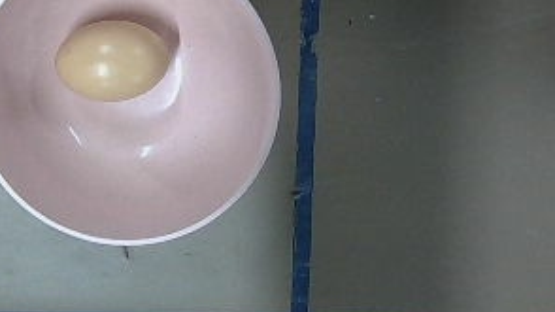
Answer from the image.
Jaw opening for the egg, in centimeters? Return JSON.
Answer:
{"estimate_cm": 4}
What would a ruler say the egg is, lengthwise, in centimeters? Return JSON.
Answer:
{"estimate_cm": 6}
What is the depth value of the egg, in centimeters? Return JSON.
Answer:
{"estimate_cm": 45}
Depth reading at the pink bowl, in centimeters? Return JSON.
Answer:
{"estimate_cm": 48}
